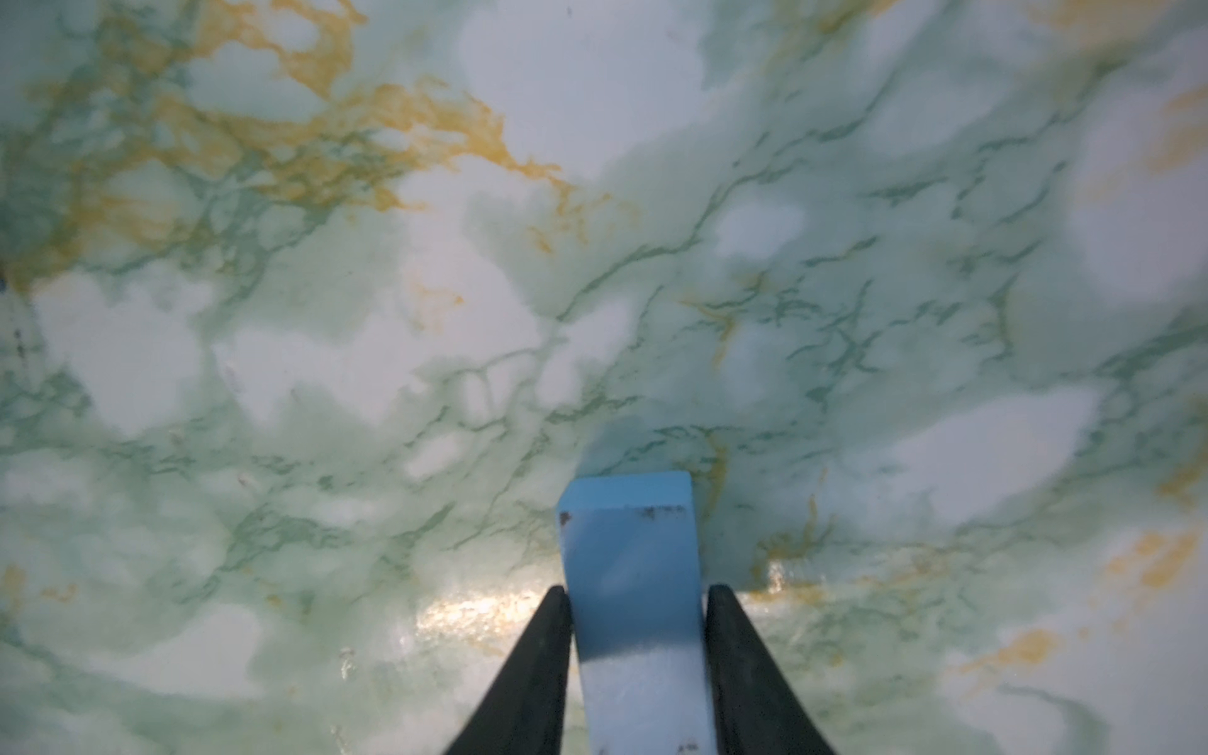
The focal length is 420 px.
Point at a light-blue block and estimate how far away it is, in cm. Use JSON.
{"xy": [626, 520], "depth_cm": 8.1}
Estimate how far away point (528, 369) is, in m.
0.099
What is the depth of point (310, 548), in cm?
11.3
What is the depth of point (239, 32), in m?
0.093
